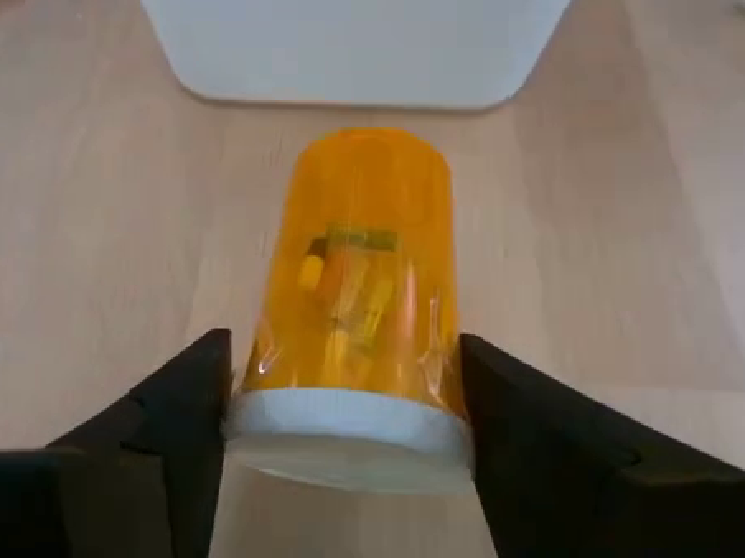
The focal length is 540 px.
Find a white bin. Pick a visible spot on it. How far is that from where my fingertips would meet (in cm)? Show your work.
Where the fingertips would meet: at (352, 363), depth ≈ 11.0 cm
White bin: at (399, 37), depth ≈ 15.0 cm
Ahead = object depth − fingertip depth = 15.0 − 11.0 = 4.0 cm
Right of the fingertips ≈ 1.7 cm
Down from the fingertips ≈ -8.5 cm
Total distance = √(ahead² + right² + down²) = √(4.0² + 1.7² + (-8.5)²) = 9.5 cm
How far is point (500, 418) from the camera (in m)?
0.08
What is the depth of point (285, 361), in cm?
8.7
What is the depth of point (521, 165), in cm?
16.3
